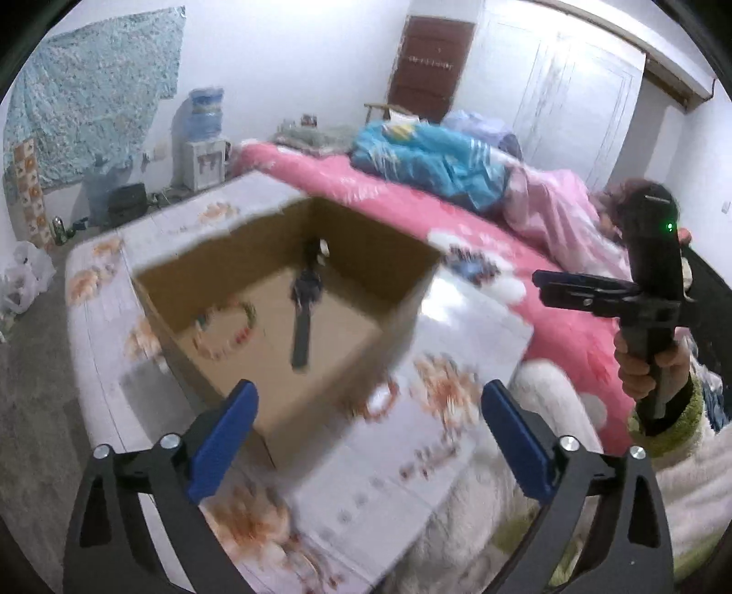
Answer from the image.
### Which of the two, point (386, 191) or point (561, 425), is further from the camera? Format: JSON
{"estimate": "point (386, 191)"}

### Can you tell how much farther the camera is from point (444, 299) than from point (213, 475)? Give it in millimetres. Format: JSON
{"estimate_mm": 378}

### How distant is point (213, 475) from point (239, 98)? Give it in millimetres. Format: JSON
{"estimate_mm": 2315}

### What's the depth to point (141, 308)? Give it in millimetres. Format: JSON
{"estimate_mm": 317}

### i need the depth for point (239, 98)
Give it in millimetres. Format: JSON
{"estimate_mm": 1487}

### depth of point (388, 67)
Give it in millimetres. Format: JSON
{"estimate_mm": 2216}

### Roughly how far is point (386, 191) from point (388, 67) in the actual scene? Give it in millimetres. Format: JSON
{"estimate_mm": 2772}

